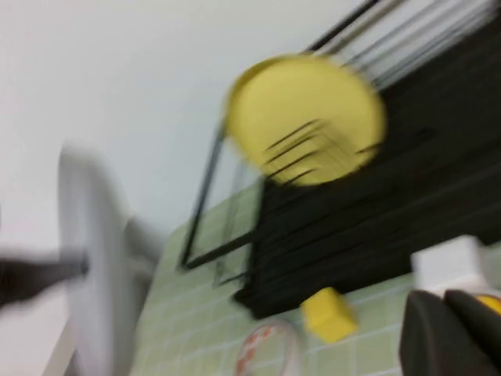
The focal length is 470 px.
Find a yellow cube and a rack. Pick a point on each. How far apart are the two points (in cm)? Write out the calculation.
Yellow cube: pixel (328, 314), depth ≈ 47.6 cm
Rack: pixel (376, 220), depth ≈ 50.4 cm
Difference across the image ≈ 10.8 cm
Depth difference = 50.4 - 47.6 = 2.8 cm
Total distance = √(difference across the image² + depth difference²) = √(10.8² + 2.8²) = 11.2 cm
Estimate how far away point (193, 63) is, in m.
0.71
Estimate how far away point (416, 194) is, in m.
0.50
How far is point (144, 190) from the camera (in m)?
0.94
